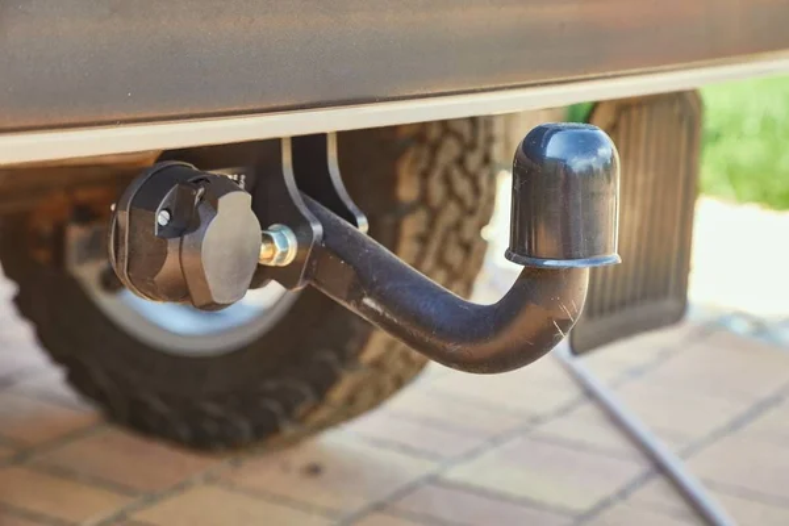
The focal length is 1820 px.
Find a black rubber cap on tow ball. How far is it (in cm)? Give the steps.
Position in the image: (564, 197)
Endpoints: (559, 267), (571, 124)
Size in the image = √((571 - 559)² + (267 - 124)²) = 144 px
Real size ≈ 7.9 cm
Depth = focal length · real size / size in the image = 1820 · 7.9 / 144 = 99.8 cm
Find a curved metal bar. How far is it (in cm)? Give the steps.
Position in the image: (441, 307)
Endpoints: (309, 264), (564, 335)
Size in the image = √((564 - 309)² + (335 - 264)²) = 265 px
Real size ≈ 15.6 cm
Depth = focal length · real size / size in the image = 1820 · 15.6 / 265 = 107.1 cm
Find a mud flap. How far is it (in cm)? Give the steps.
Position in the image: (647, 218)
Endpoints: (623, 337), (668, 95)
Size in the image = √((668 - 623)² + (337 - 95)²) = 246 px
Real size ≈ 20.9 cm
Depth = focal length · real size / size in the image = 1820 · 20.9 / 246 = 154.6 cm
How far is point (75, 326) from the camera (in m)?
1.85
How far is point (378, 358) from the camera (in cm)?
164.5
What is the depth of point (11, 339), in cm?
230.3
